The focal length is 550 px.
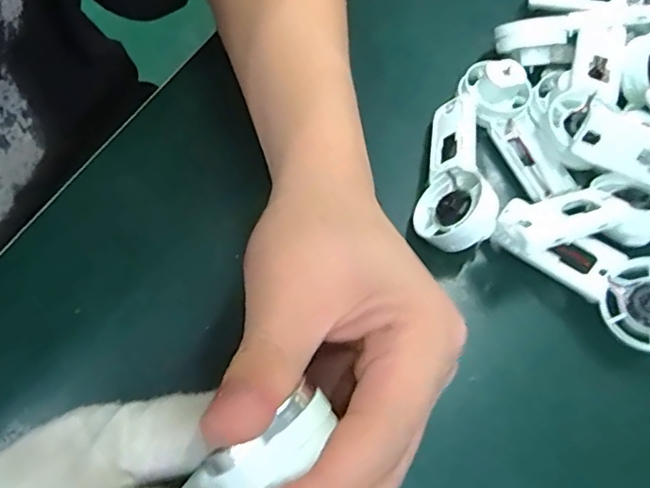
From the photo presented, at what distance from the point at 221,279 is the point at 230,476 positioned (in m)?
0.124

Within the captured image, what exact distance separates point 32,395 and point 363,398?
0.158 m

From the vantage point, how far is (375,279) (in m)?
0.183

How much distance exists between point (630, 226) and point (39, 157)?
330 mm

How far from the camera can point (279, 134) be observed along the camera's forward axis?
23.8 cm

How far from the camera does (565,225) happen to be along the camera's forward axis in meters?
0.258

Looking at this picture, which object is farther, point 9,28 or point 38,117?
point 38,117

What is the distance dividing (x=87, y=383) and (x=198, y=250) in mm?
80

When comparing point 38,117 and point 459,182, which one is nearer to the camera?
point 459,182

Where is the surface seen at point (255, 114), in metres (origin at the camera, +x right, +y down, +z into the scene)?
(-0.036, -0.067, 0.275)

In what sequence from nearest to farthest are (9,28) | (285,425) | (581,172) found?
(285,425) → (9,28) → (581,172)

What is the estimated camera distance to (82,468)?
0.149m

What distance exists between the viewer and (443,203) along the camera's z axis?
273 millimetres

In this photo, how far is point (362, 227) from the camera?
0.197 meters

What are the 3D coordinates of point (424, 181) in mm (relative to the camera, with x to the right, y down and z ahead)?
(52, -34, 294)

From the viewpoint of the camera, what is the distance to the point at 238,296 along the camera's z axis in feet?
0.872

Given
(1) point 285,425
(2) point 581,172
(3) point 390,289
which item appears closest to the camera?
(1) point 285,425

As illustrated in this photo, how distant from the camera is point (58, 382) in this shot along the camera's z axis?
23.6 centimetres

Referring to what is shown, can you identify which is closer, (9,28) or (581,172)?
(9,28)

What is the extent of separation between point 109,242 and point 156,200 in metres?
0.033

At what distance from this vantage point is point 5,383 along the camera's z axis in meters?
0.238

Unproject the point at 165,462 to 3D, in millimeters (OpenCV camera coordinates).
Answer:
(-46, 63, 159)

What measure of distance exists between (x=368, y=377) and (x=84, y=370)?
0.468ft
